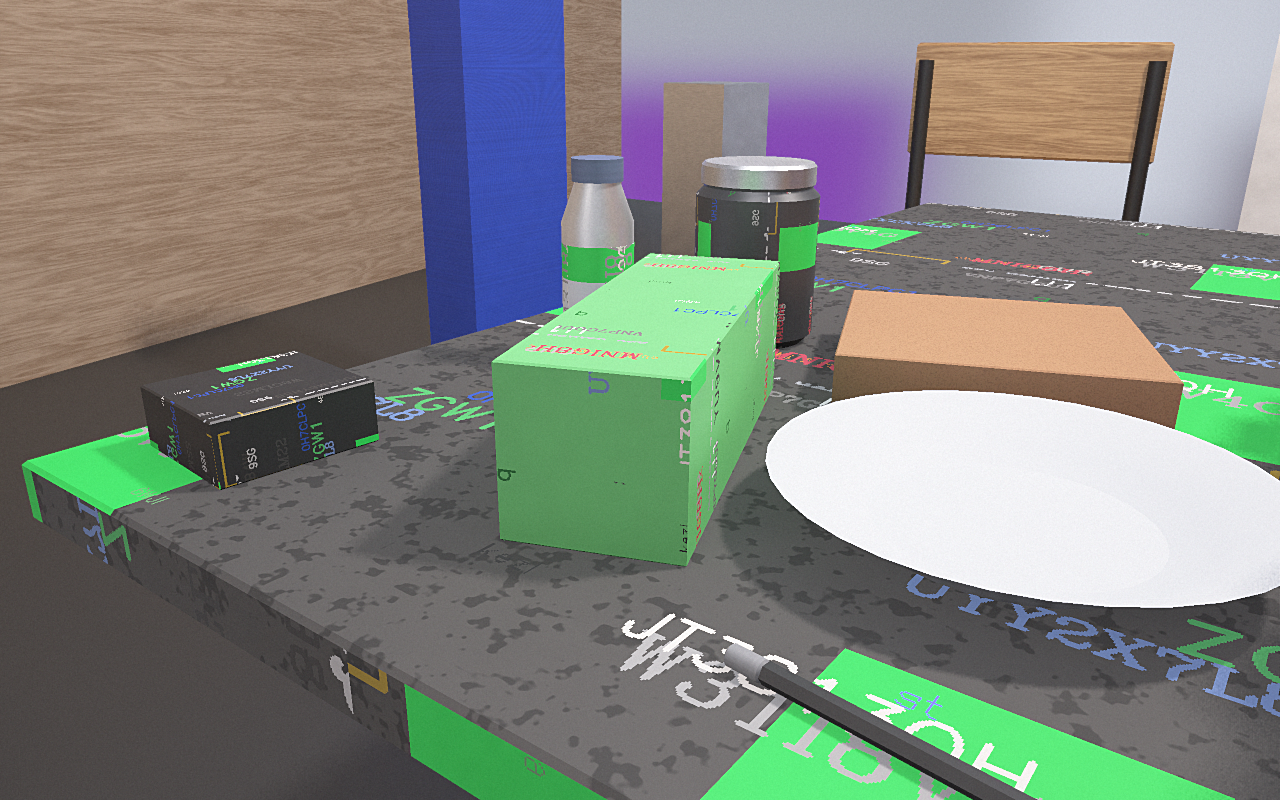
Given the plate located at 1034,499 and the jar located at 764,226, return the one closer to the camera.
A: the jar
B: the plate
B
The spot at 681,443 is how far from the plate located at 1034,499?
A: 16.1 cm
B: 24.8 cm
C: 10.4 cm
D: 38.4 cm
A
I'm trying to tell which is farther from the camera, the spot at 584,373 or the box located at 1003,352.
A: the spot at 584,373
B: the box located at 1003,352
B
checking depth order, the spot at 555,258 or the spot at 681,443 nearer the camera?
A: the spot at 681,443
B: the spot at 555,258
A
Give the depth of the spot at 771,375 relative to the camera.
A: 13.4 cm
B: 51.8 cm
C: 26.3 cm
B
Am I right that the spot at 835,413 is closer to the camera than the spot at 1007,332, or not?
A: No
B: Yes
B
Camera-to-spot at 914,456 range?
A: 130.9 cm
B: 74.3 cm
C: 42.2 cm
C
